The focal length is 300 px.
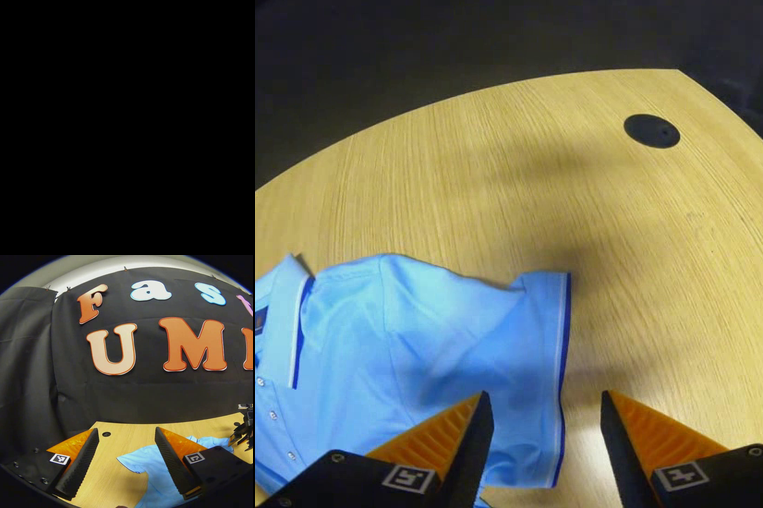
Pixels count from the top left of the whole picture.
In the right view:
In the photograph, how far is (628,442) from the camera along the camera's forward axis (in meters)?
0.084

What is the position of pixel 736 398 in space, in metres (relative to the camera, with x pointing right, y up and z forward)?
(0.141, -0.102, 0.123)

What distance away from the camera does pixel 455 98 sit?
0.274 m

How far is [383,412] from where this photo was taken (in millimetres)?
145

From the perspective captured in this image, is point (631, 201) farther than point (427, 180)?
No

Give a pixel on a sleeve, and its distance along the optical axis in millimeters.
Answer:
[538, 375], 153 millimeters

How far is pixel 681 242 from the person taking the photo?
173mm

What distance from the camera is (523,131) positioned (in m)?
0.236

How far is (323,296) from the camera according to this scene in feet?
0.599

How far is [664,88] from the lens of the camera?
247mm

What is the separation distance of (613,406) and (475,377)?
0.082m

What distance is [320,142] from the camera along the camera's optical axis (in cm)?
26.8

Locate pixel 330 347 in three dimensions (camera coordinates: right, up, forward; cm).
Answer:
(-12.7, -7.1, 17.0)

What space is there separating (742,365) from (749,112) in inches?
16.98

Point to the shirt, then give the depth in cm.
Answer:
(381, 347), 16.5 cm

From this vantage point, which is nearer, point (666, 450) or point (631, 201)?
point (666, 450)

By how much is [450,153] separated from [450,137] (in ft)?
0.080

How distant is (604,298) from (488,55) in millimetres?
269

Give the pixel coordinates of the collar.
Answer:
(265, 320)

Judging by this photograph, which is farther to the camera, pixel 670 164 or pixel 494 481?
pixel 670 164
